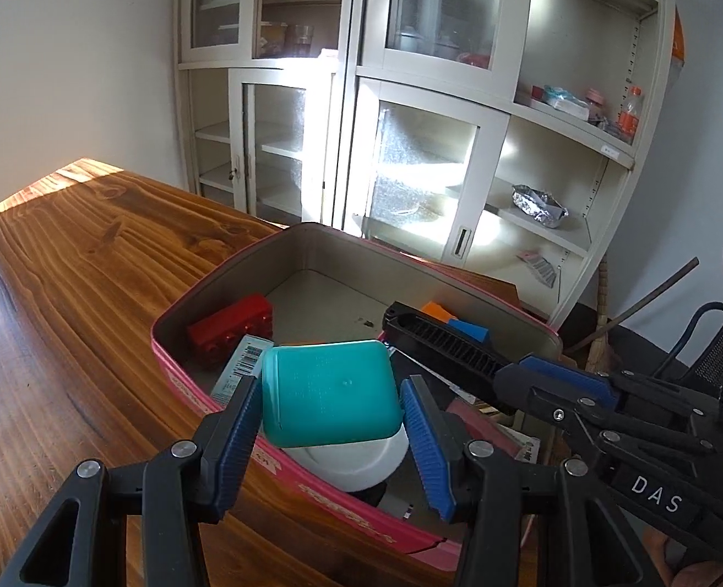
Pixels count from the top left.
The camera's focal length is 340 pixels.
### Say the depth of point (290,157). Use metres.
Approximately 1.139 m

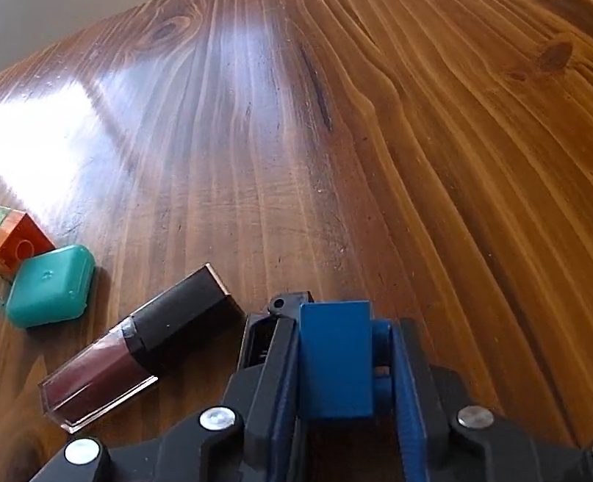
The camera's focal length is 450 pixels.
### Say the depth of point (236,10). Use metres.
Approximately 0.432 m

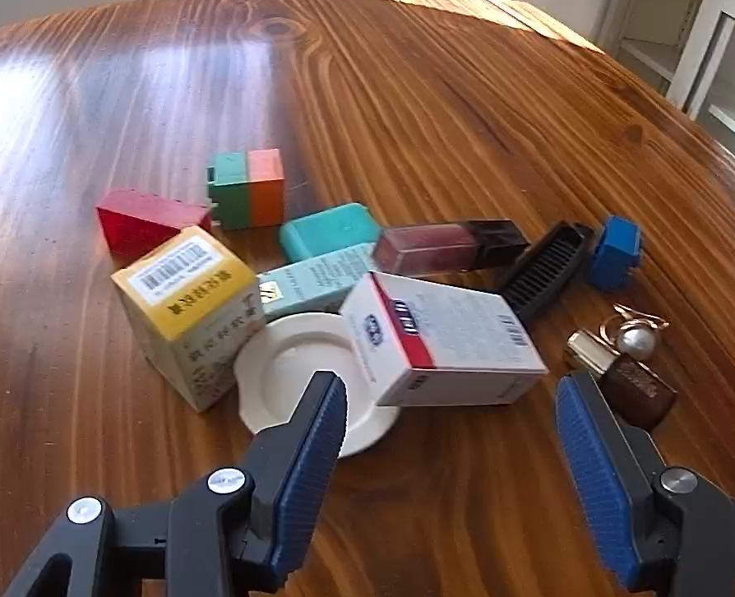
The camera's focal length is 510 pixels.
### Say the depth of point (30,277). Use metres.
Approximately 0.239 m

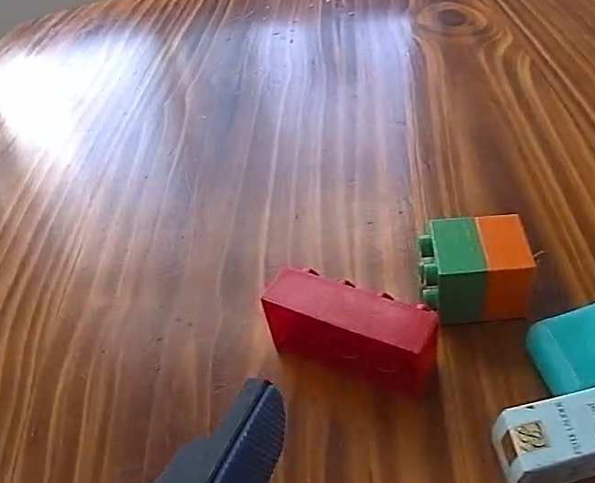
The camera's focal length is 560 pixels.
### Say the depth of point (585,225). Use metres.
Approximately 0.249 m

